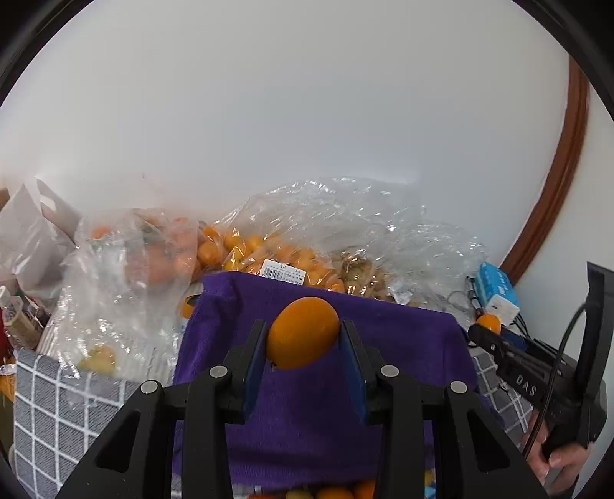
* **3D distance between the purple towel located at column 322, row 422 and the oval orange fruit located at column 303, row 333:** 14.9 cm
* **3D distance between the surface at column 391, row 101 and the surface at column 416, row 88:** 5.2 cm
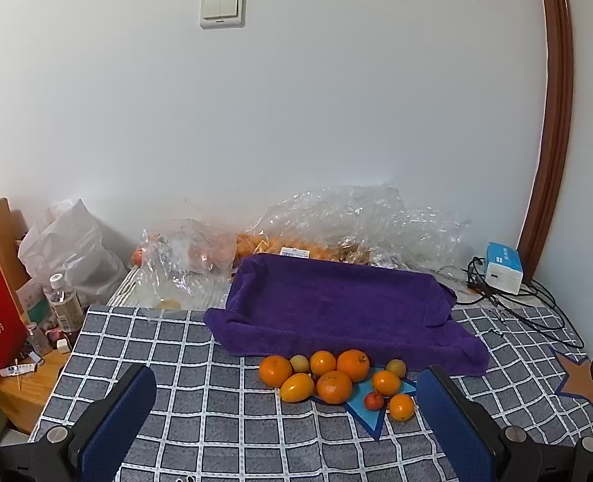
* **3D distance between the surface at column 283, row 334 and the empty purple towel-lined tray located at column 331, row 305:** 13.8 cm
* **3D distance between the surface at column 392, row 351 and the checked cloth located at column 242, row 458:** 23.0 cm
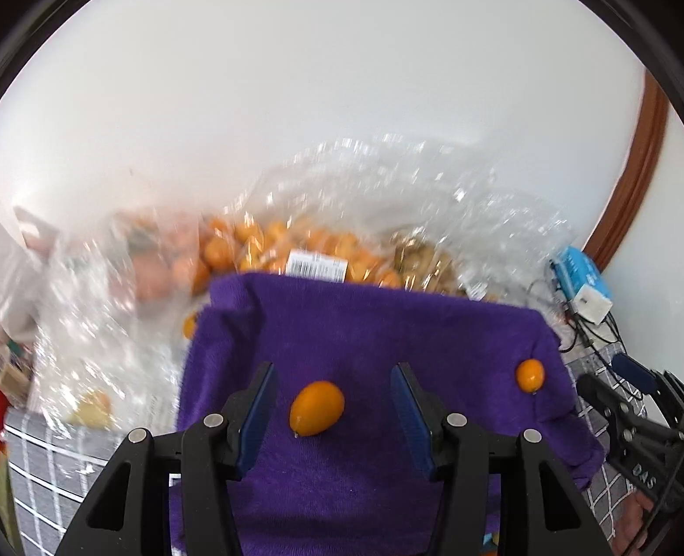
* **3D distance between the oval kumquat located at column 316, row 413 and the surface at column 351, row 181:** 22.0 cm
* **3D distance between the surface at column 291, row 188 and the purple towel located at column 383, row 337:** 16.6 cm
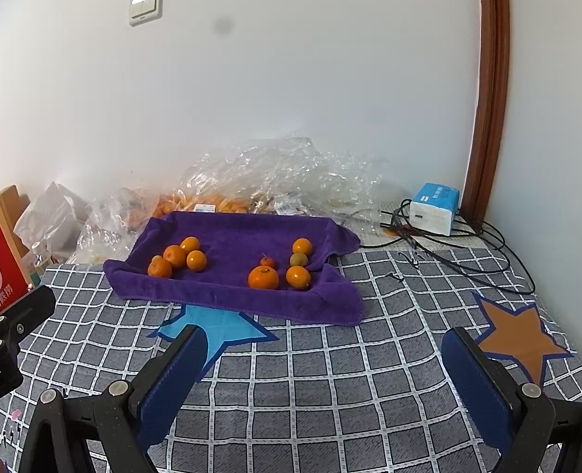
* **3D distance between the blue-and-white box located at column 434, row 209 and the surface at column 372, row 353:** 33.3 cm
* **3D distance between the surface at column 292, row 129 and the surface at column 201, row 424:** 57.3 cm
